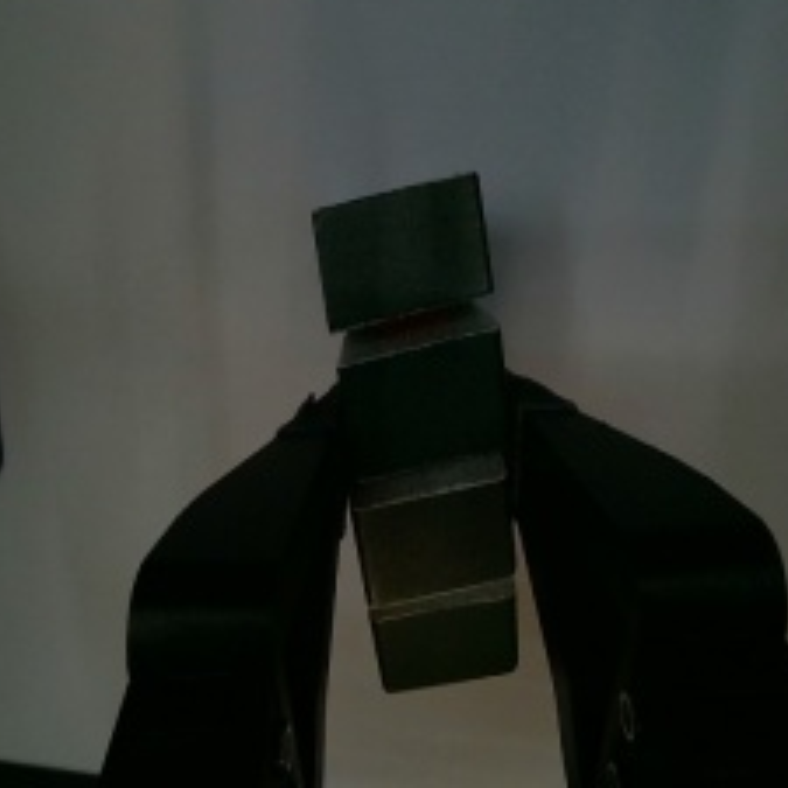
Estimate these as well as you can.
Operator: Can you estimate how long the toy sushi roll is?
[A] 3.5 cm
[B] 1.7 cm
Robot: A
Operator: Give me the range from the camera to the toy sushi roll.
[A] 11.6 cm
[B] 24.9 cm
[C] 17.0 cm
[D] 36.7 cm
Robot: A
